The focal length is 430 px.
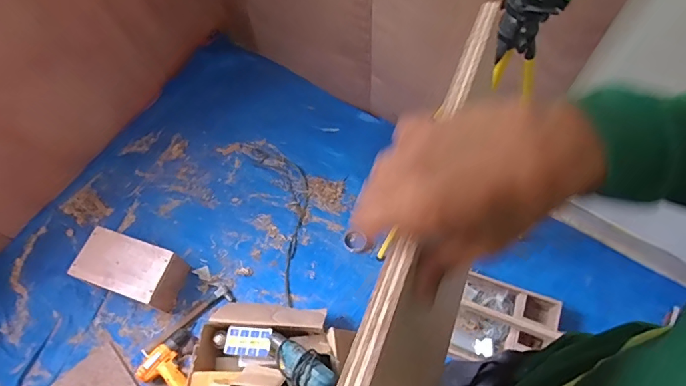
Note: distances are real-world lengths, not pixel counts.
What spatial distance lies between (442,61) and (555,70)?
33.6 centimetres

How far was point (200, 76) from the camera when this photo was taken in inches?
68.67

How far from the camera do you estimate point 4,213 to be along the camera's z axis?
142.9cm

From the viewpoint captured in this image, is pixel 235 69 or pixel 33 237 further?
pixel 235 69

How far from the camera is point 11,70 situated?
126.6cm

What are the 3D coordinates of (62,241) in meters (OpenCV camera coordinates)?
(-0.976, 0.171, 1.511)

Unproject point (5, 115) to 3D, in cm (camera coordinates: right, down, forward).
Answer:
(-101.6, -23.4, 130.5)

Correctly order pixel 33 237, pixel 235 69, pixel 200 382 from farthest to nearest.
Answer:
1. pixel 235 69
2. pixel 33 237
3. pixel 200 382

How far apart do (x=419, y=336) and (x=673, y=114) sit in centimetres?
52.9

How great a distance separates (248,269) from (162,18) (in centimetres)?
99.2

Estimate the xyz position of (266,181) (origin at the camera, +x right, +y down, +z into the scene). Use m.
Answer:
(-0.283, -0.043, 1.611)

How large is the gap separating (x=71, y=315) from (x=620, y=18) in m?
1.716

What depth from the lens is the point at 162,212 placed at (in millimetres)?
1576

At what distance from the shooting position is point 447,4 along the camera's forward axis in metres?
1.115

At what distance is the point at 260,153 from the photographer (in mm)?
1661

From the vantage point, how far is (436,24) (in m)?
1.200

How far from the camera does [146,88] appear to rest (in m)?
1.617

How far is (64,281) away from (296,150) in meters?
0.910

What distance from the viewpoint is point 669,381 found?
260mm

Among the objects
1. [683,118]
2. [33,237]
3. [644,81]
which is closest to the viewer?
[683,118]

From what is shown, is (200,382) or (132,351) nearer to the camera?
(200,382)

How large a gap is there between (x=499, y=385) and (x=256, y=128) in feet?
4.472
